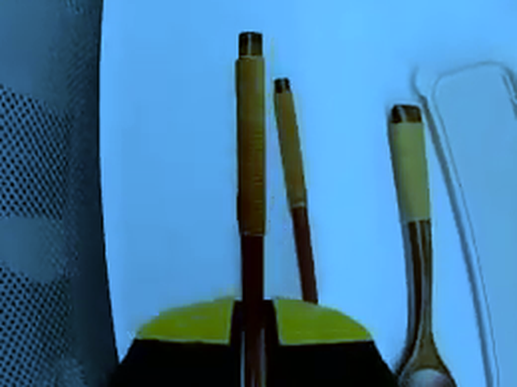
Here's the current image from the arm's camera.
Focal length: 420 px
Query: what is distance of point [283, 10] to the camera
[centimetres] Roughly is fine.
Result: Somewhere near 20 cm.
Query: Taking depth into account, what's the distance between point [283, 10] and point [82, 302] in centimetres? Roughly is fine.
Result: They're about 20 cm apart.
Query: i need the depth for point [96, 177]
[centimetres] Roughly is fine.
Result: Around 24 cm.
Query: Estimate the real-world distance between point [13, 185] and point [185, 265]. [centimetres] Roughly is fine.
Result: Around 10 cm, point to point.
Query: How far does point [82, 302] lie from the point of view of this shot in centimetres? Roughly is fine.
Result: I'd estimate 23 cm.
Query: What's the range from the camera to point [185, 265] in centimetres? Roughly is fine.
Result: It's 19 cm away.
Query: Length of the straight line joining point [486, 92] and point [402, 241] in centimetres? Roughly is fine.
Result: It comes to 9 cm.
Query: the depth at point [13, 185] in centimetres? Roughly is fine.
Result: 19 cm, roughly.
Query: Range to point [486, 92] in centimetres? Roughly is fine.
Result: About 19 cm.
